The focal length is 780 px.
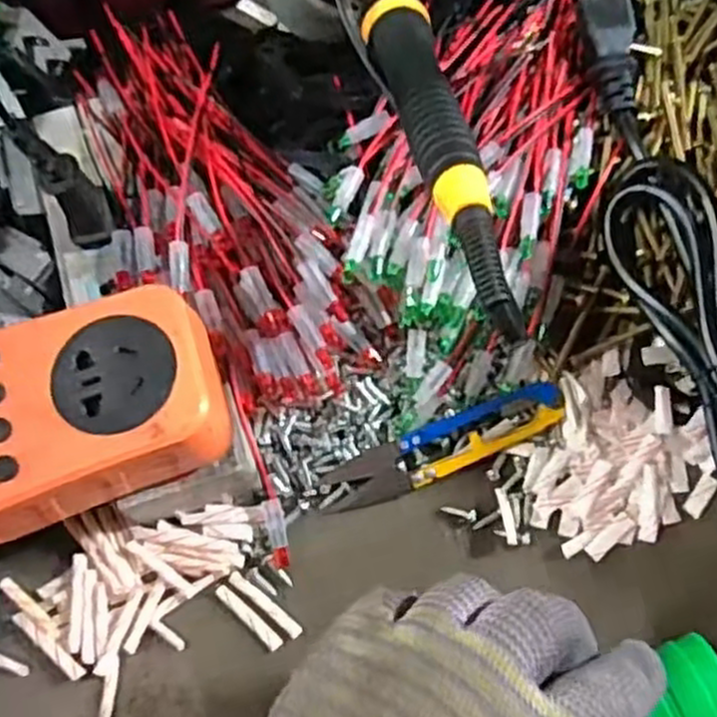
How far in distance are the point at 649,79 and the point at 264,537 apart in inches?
9.70

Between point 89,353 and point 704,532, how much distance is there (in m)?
0.234

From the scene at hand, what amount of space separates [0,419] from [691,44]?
31.0 cm

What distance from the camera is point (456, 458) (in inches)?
12.02

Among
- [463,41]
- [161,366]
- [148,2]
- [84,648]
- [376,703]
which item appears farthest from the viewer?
[148,2]

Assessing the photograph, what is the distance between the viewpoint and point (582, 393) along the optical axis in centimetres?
30.5

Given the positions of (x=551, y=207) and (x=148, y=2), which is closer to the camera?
(x=551, y=207)

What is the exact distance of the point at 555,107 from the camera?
325 millimetres

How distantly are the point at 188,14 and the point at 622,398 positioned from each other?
285 millimetres

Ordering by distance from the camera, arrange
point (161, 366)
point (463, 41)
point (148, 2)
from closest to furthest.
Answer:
point (161, 366)
point (463, 41)
point (148, 2)

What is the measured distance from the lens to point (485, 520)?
300mm

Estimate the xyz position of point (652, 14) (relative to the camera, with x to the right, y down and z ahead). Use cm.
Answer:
(13.0, -15.0, 35.5)

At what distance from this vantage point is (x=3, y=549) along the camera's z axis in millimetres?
318

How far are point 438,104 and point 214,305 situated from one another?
0.109 meters

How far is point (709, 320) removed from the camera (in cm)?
28.7

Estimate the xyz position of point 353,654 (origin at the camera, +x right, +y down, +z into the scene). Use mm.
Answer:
(-1, 78, 200)

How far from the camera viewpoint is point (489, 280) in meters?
0.222

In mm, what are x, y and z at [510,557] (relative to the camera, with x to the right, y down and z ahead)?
(59, 77, 292)

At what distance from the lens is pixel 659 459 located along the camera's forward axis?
0.294m

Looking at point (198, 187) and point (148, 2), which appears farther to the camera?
point (148, 2)

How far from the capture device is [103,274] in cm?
33.0

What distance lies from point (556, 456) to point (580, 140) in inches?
5.00

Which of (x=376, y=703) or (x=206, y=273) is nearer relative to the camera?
(x=376, y=703)
